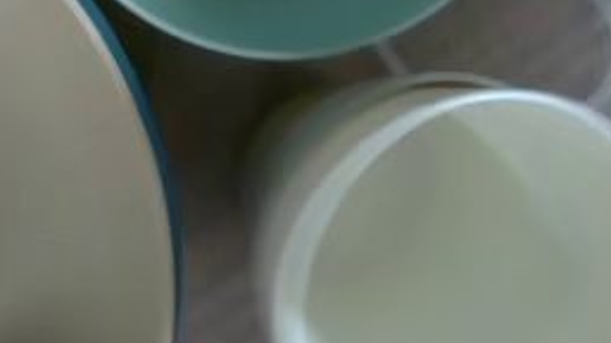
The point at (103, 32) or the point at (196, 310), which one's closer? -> the point at (103, 32)
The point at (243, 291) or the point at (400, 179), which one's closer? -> the point at (400, 179)
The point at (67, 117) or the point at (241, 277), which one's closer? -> the point at (67, 117)
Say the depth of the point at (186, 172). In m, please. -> 0.237 meters
